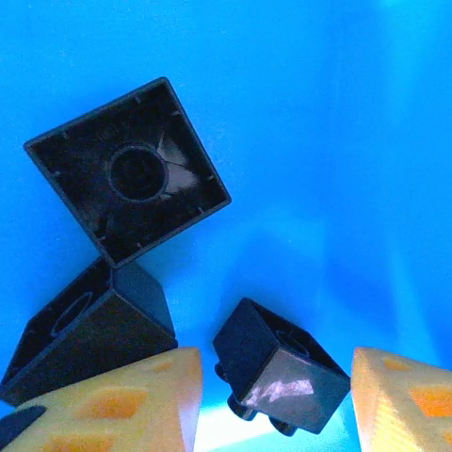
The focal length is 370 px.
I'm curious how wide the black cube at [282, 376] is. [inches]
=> roughly 1.7 inches
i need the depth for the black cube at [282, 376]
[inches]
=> 4.0 inches or so.
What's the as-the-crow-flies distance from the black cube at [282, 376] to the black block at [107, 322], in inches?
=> 1.9 inches
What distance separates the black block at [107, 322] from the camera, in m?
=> It's roughly 0.078 metres from the lens.
